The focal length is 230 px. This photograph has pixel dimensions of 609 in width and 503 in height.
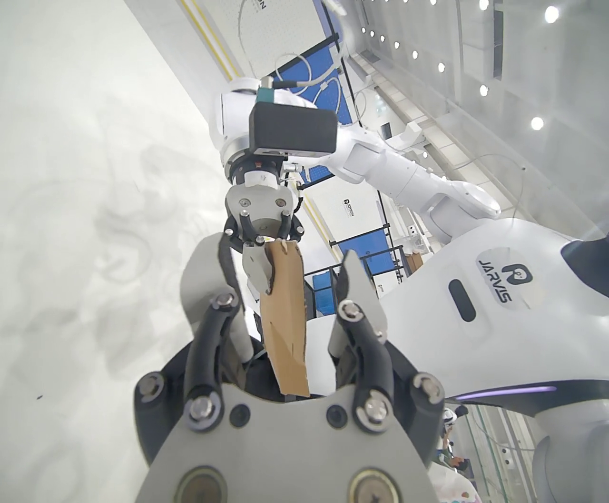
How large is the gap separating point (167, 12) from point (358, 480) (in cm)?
283.6

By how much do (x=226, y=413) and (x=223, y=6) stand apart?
10.666ft

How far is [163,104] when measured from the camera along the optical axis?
0.440 m

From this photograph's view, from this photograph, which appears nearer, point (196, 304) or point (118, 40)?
point (196, 304)

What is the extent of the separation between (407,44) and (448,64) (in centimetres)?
125.1

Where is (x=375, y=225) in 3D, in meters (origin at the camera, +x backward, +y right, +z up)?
(-3.921, 1.449, 0.518)

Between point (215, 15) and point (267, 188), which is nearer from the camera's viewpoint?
point (267, 188)

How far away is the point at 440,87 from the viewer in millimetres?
4373

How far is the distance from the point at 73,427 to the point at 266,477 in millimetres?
268

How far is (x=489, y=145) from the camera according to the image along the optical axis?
3.826 m

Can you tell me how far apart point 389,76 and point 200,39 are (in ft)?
16.788

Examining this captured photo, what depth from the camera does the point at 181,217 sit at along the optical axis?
0.408 meters

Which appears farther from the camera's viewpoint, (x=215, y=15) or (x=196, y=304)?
(x=215, y=15)

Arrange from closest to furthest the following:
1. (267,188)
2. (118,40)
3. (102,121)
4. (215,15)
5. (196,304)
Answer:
1. (196,304)
2. (267,188)
3. (102,121)
4. (118,40)
5. (215,15)

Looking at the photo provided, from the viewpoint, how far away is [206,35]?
7.209ft

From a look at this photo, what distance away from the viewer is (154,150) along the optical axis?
0.389 metres

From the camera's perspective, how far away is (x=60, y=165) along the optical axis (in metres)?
0.244

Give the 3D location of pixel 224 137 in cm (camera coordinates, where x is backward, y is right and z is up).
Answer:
(-26.9, -7.9, 14.1)

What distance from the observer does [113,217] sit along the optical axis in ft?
0.954

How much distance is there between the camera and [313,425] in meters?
0.056

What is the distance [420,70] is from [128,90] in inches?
250.98

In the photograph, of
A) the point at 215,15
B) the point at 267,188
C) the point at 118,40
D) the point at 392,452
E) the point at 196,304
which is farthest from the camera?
the point at 215,15

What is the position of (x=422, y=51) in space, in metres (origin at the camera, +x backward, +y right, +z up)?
(-4.276, 2.640, 4.103)
